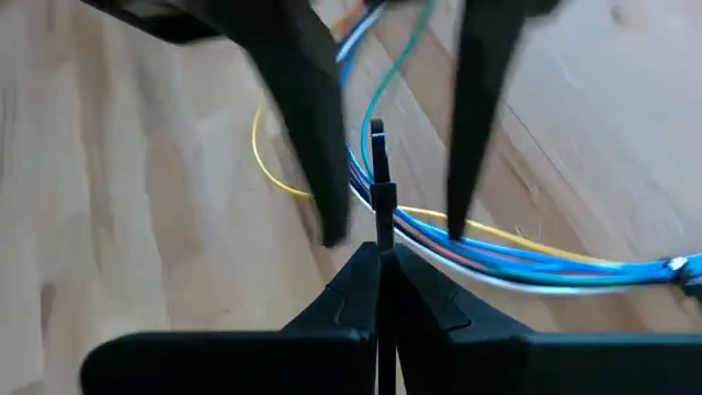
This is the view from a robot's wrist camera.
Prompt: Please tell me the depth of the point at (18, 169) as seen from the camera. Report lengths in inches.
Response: 10 in

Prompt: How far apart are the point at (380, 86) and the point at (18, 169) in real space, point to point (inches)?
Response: 11 in

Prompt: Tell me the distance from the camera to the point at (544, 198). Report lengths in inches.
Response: 6 in

